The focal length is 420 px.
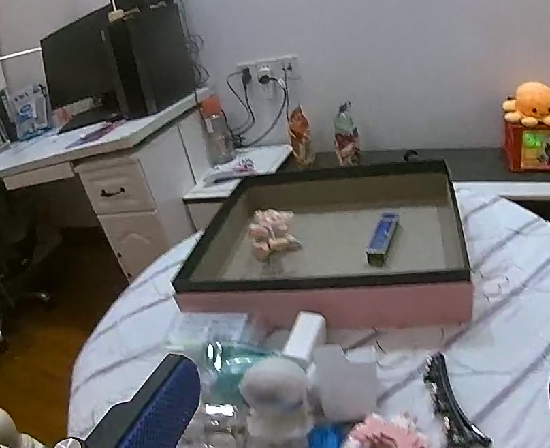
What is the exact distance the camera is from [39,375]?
149.6cm

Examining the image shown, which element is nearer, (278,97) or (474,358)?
(474,358)

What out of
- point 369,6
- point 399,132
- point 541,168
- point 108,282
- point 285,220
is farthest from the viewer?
point 108,282

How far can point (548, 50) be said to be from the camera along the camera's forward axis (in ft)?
3.645

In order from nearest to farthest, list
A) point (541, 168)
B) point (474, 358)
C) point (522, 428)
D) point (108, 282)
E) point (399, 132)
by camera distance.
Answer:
point (522, 428) < point (474, 358) < point (541, 168) < point (399, 132) < point (108, 282)

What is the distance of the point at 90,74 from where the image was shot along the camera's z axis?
5.306ft

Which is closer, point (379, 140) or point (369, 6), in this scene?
point (369, 6)

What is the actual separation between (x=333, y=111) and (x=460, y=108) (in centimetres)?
46.4

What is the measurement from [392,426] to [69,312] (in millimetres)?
1944

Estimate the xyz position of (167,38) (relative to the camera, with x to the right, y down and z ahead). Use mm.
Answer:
(-423, -670, 1413)

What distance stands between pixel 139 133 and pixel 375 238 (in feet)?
3.365

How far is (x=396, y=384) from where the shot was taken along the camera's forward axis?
0.304 metres

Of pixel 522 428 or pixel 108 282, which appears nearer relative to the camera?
pixel 522 428

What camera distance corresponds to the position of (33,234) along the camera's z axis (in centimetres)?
187.7

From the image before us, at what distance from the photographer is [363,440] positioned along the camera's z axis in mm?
250

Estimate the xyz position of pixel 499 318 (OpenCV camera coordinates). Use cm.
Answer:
(19.5, 8.4, 32.6)

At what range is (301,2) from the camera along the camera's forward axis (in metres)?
1.352

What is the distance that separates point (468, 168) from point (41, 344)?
192.1 centimetres

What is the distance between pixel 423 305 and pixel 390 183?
23.5cm

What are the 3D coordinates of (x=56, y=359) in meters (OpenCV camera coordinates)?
(-0.968, 0.546, 1.561)

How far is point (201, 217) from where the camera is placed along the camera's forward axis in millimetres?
1496

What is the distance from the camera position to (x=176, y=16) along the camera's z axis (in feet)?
4.702

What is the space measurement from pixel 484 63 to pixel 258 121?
880 millimetres
